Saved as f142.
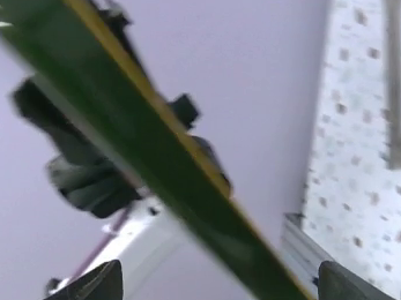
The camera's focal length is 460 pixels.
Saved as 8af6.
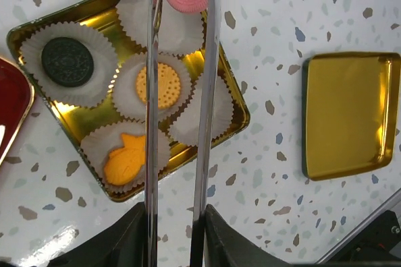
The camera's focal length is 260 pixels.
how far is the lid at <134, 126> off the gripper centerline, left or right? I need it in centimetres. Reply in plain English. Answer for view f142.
2.0cm left to line up with the lid at <134, 126>.
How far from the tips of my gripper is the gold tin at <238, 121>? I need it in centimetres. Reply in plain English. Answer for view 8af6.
About 17.5cm from the gold tin at <238, 121>.
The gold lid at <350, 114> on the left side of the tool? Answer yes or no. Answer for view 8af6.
No
